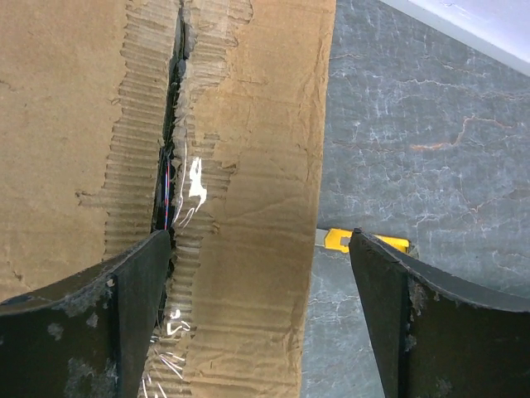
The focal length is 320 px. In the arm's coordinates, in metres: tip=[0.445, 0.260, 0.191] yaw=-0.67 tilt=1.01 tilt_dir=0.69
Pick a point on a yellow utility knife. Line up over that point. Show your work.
Yellow utility knife: pixel (334, 240)
Where the gripper would land: (258, 239)
Error right in the picture ≈ 0.141 m
Error up in the picture ≈ -0.008 m
Picture right, in the arm's axes = (cos(yaw), sin(yaw)) = (cos(-0.67), sin(-0.67)) = (0.784, -0.621)
Picture up, in the arm's axes = (-sin(yaw), cos(yaw)) = (0.621, 0.784)
Move = error right × picture right + error up × picture up = 0.141 × (0.784, -0.621) + (-0.008) × (0.621, 0.784) = (0.106, -0.094) m
Target = tip + move = (0.445, 0.260) + (0.106, -0.094) = (0.551, 0.166) m
Distance to move = √(0.106² + (-0.094)²) = 0.142 m
Lined up before moving (within 0.02 m)? 0.142 ≥ 0.02, so no
